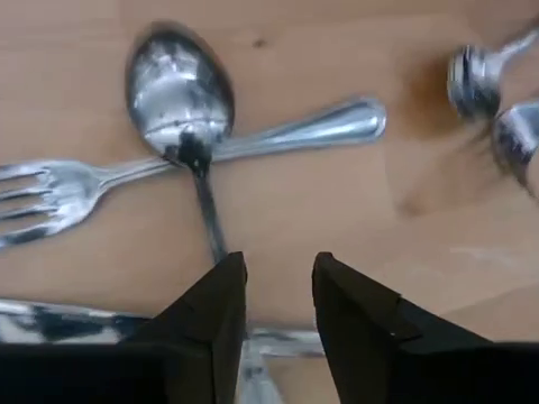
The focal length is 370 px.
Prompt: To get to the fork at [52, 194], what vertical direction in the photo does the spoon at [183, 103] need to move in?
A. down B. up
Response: A

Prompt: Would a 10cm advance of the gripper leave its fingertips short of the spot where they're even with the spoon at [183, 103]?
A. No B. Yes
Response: A

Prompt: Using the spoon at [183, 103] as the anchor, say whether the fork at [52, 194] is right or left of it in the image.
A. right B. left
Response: B

